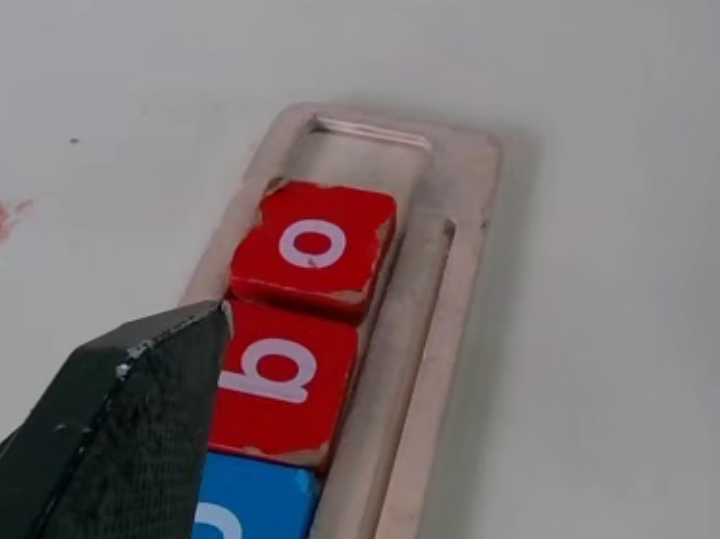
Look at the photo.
The real-world distance between the surface at (468, 509) and the surface at (470, 353) is approximately 33 mm.
Measured in 3D, the distance from the surface at (360, 106) to the surface at (343, 297) is 63 mm.
The surface at (343, 297) lies at roughly 159 mm from the camera.
Of the surface at (470, 353) and the surface at (303, 139), the camera is farther from the surface at (303, 139).
In this image, the depth of the surface at (559, 522) is roughly 135 mm.
The distance from the surface at (303, 139) to the surface at (559, 522) is 110 mm.
